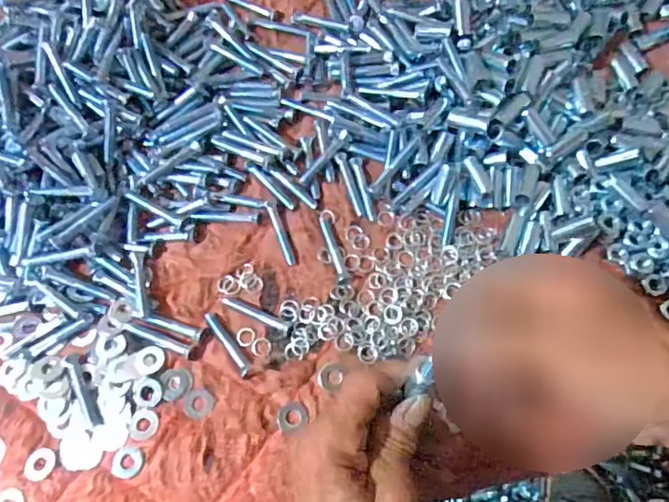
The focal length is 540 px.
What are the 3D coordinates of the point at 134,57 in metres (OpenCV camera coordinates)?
(-0.166, -0.161, 0.453)

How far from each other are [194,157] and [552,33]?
310mm

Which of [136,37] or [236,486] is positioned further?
[136,37]

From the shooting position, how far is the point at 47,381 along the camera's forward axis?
16.05 inches

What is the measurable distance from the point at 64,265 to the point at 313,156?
21.9 cm

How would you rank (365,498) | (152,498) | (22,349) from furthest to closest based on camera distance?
(22,349)
(152,498)
(365,498)

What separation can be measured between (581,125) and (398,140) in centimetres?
14.2

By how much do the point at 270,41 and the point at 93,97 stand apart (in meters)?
0.161

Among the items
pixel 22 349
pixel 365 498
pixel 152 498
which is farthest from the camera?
pixel 22 349

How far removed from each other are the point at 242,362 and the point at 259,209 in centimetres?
12.4

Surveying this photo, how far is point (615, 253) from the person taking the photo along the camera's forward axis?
0.420m

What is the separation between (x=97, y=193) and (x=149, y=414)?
0.178m

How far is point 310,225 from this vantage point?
0.438m

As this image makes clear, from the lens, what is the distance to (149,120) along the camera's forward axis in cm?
45.6

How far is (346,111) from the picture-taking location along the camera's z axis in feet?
1.485

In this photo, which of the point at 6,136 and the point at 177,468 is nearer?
the point at 177,468

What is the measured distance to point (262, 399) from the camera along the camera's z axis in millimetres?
397

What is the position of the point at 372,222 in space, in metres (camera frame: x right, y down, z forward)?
(0.031, -0.023, 0.439)

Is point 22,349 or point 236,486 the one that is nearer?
point 236,486

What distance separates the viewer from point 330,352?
1.322 ft

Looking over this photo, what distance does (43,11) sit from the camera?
0.462 meters

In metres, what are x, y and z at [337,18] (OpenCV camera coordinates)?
(0.003, -0.208, 0.488)

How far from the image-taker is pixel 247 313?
0.415m
